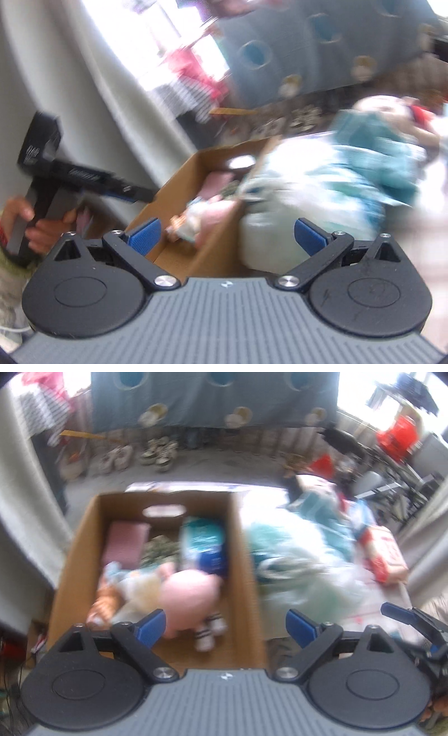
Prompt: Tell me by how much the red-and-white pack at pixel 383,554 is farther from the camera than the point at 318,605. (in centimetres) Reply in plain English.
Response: About 16.7 cm further away.

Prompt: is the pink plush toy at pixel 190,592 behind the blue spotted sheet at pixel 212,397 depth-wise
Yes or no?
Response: no

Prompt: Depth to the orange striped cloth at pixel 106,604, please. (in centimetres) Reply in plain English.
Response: Approximately 30.7 cm.

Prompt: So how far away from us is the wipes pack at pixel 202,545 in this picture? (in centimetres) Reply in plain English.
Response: Roughly 37.9 cm from the viewpoint.

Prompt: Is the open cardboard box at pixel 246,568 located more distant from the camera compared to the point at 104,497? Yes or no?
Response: no

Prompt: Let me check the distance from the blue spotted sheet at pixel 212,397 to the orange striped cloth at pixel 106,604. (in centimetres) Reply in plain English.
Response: roughly 138.1 cm

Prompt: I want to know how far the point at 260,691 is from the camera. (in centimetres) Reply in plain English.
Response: Roughly 5.2 cm from the viewpoint.

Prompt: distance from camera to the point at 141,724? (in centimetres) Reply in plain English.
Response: 3.8 cm or so.

